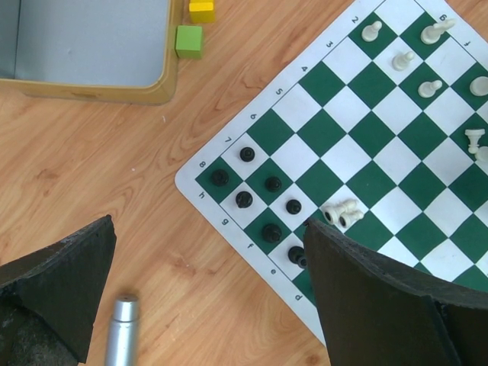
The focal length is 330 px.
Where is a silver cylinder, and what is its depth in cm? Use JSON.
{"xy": [123, 324], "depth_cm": 33.1}
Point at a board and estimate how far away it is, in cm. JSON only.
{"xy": [361, 141], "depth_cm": 34.2}
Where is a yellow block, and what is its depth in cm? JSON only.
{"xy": [207, 18], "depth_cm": 34.6}
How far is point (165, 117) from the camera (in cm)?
35.8
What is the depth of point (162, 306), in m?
0.357
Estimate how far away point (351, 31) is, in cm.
34.4
